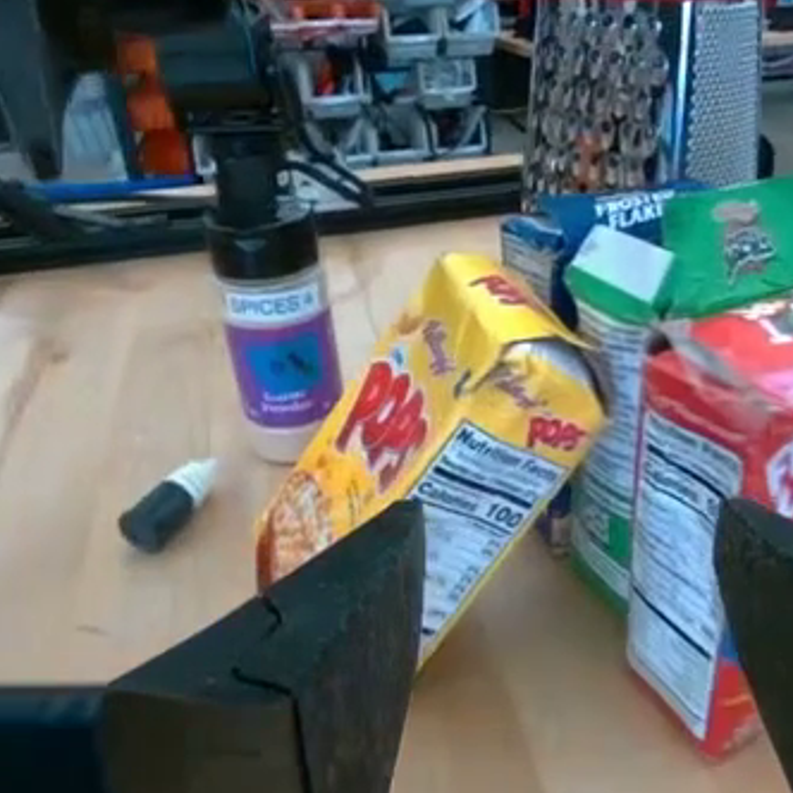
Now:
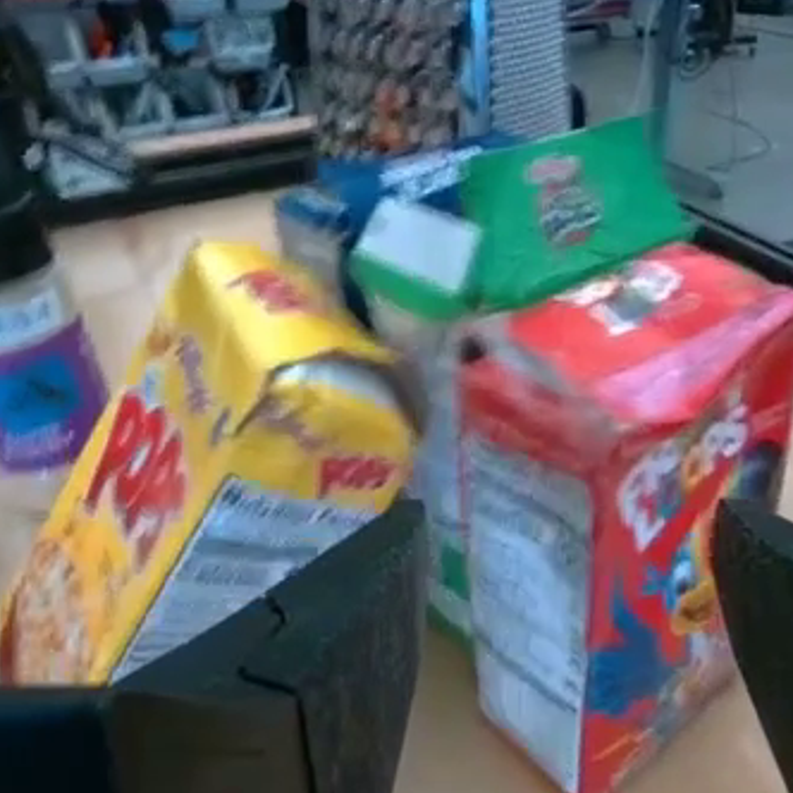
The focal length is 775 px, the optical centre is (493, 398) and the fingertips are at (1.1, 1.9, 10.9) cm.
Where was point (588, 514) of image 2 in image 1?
[739, 483]
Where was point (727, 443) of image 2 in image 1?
out of view
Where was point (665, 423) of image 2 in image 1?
out of view
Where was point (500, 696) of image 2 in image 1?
[645, 641]
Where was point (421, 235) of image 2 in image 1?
[625, 256]
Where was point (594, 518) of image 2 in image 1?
[743, 486]
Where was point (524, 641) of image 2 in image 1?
[672, 593]
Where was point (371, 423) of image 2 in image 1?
[573, 395]
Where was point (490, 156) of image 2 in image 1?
[684, 198]
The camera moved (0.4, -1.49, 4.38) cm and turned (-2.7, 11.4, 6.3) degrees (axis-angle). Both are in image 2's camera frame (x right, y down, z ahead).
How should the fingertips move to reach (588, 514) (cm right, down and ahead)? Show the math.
Match in image 1: (739, 483)
Lens distortion: small
Corrected for the turn = (739, 483) rotated by (2.7, -11.4, -6.3) degrees = (582, 425)
Disparity in y = 425 - 514 = -89 px
Pixels from centre = 425 - 398 = 27 px
Depth = (focal length * move down - pixels from centre * move ahead) / disparity = (775 * (-1.49) - 27 * 4.38) / (-89) = (-1154.75 - 118.26) / (-89) = -1273.01 / (-89) = 14.3 cm
Right of the camera = (x - centre x) * depth / focal length = (588 - 493) * 14.3 / 775 = 1.8 cm
Down from the camera = (y - centre y) * depth / focal length = (514 - 398) * 14.3 / 775 = 2.1 cm
Offset = (right, down, depth) - fingertips = (1.8, 2.1, 14.3) - (1.1, 1.9, 10.9) = (0.7, 0.2, 3.4) cm
Between the fingers? no
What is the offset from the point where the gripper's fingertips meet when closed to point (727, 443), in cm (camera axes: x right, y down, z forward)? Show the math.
Match in image 1: out of view, so can't triangulate
Depth ≈ 15.9 cm
Right of the camera = (x - centre x) * depth / focal length = (727 - 493) * 15.9 / 775 = 4.8 cm
Down from the camera = (y - centre y) * depth / focal length = (443 - 398) * 15.9 / 775 = 0.9 cm
Offset = (right, down, depth) - fingertips = (4.8, 0.9, 15.9) - (1.1, 1.9, 10.9) = (3.7, -1.0, 5.0) cm
Between the fingers? no
